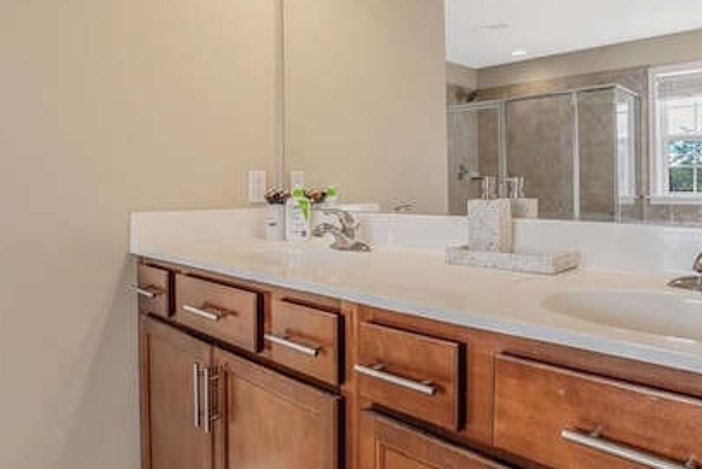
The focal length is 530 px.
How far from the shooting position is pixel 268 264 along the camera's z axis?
131cm

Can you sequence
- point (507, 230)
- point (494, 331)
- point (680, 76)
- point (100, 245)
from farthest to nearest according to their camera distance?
point (100, 245) > point (507, 230) > point (680, 76) > point (494, 331)

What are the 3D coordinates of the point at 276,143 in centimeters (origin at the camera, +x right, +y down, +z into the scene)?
(-28, -35, 199)

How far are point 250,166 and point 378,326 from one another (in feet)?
3.73

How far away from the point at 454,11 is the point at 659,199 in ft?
2.42

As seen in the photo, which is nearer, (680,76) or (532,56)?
(680,76)

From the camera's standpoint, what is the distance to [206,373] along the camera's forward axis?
131 cm

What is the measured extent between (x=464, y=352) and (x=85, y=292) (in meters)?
1.19

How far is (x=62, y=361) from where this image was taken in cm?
151

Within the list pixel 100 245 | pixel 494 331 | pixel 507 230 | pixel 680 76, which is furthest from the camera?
pixel 100 245

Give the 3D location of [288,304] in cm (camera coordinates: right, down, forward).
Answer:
(-13, 14, 108)

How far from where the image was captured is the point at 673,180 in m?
1.13

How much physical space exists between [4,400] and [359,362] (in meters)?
1.05

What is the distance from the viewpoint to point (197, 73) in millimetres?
1726

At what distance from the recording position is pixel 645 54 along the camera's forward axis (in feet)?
3.77

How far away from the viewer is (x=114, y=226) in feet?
5.18

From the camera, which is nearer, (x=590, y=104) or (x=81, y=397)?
(x=590, y=104)

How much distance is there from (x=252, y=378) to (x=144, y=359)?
0.59 m

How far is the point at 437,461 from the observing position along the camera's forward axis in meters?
0.85

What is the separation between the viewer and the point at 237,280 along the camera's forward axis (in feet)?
4.02

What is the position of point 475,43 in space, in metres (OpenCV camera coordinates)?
(0.34, -0.53, 1.42)

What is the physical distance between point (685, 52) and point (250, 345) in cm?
112

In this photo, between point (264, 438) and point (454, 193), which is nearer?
point (264, 438)
